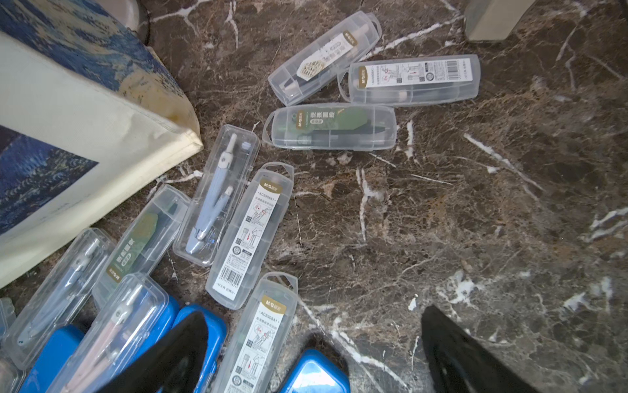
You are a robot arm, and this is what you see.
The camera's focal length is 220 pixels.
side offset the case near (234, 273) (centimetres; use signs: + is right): -7.6
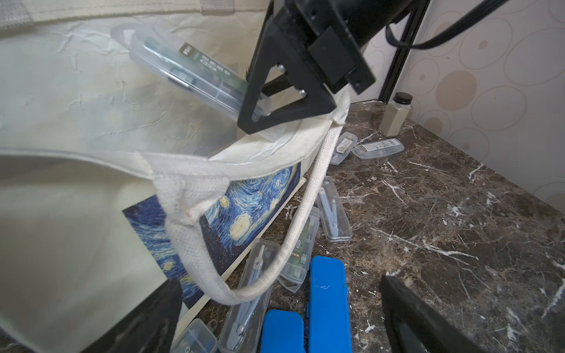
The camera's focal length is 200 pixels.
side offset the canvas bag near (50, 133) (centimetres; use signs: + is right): -19.8
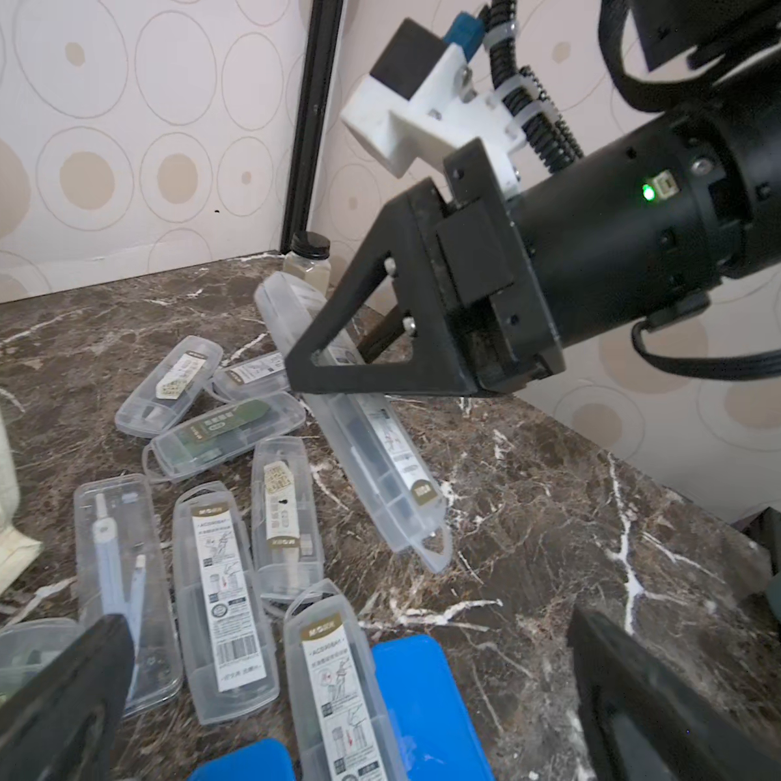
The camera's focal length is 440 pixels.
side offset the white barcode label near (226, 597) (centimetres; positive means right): -7.1
